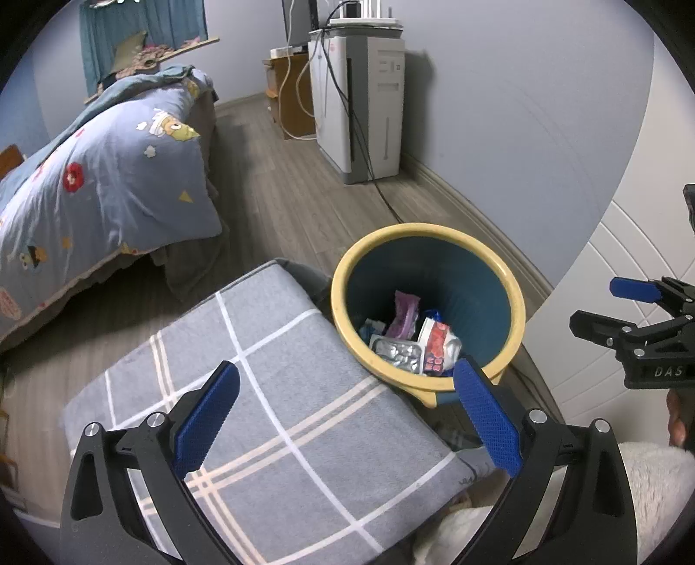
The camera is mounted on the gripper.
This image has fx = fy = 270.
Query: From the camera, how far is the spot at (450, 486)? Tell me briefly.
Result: The camera is 20.8 cm from the spot at (450, 486).
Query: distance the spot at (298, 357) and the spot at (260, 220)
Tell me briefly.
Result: The distance is about 67.1 cm.
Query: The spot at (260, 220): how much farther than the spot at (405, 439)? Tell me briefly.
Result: The spot at (260, 220) is 61.2 cm farther back.
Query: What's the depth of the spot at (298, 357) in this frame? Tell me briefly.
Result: Its depth is about 31.2 cm.
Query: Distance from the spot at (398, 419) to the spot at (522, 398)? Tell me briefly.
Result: Around 40.4 cm.
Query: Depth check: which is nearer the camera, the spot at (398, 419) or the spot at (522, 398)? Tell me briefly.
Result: The nearer one is the spot at (398, 419).
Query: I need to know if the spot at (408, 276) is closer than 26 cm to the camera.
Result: Nope
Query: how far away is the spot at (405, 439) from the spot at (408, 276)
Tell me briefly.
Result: ~28.5 cm
